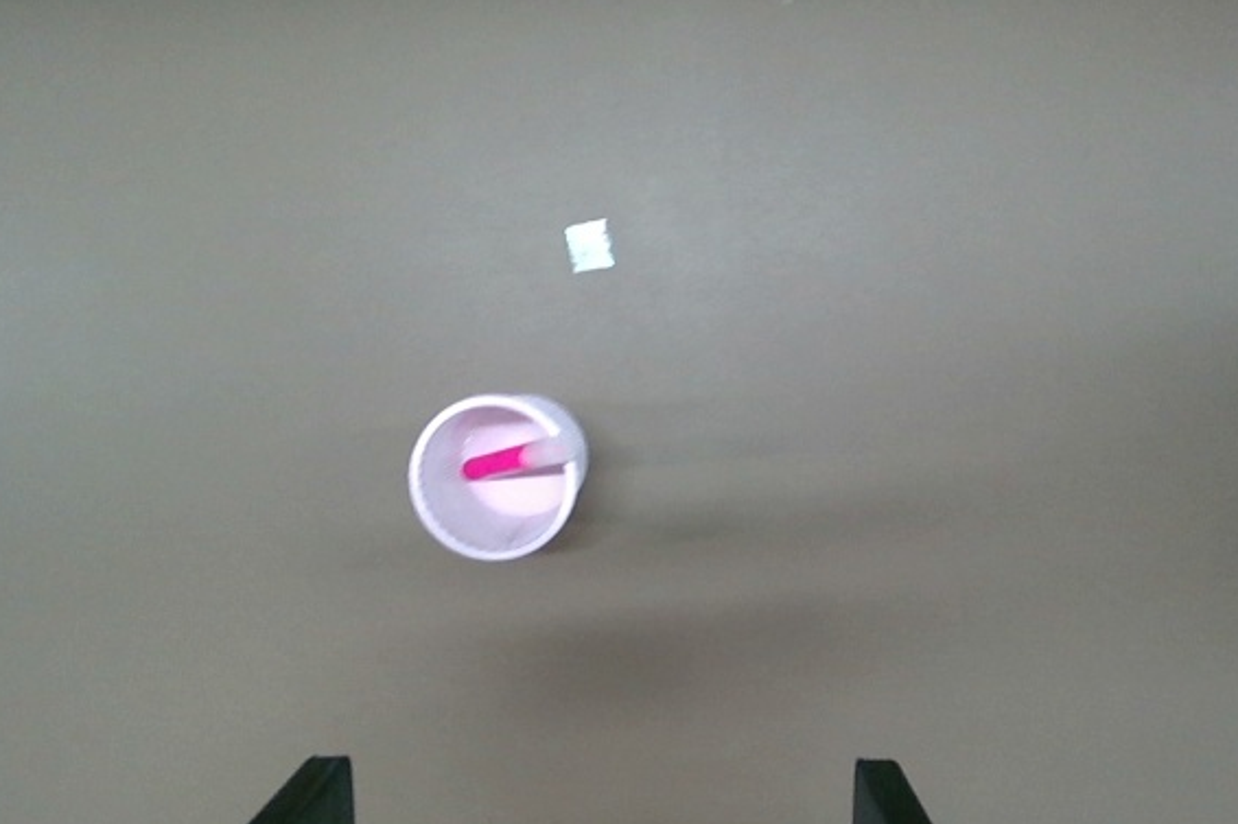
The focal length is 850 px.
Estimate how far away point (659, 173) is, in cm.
52.3
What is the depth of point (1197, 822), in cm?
59.1
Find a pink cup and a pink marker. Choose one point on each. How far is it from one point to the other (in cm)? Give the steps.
Pink cup: at (480, 530), depth ≈ 51.9 cm
Pink marker: at (504, 460), depth ≈ 52.3 cm
Gap in the image plane ≈ 4.5 cm
Depth gap = 52.3 - 51.9 = 0.4 cm
Total distance = sqrt(gap in the image plane^2 + depth gap^2) = sqrt(4.5^2 + 0.4^2) = 4.5 cm
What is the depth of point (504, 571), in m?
0.565
